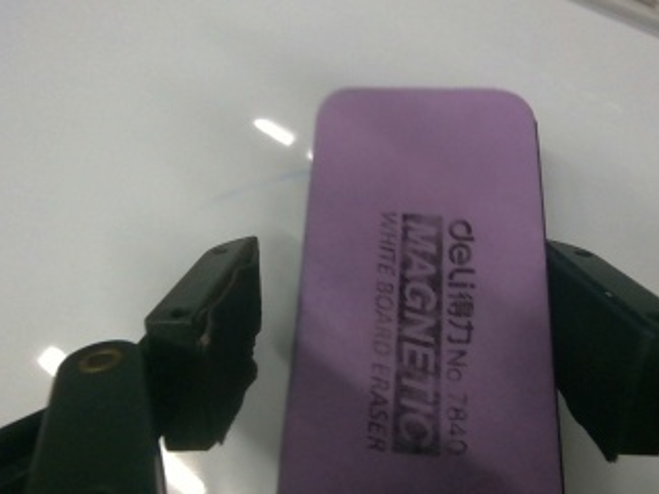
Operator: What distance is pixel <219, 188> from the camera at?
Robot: About 135 millimetres
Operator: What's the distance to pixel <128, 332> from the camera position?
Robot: About 124 millimetres
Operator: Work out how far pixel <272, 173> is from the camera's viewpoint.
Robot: About 135 millimetres
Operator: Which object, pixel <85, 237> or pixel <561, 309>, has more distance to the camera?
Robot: Pixel <85, 237>
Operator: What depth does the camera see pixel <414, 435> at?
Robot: About 88 millimetres
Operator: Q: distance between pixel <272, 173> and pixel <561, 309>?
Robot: About 87 millimetres
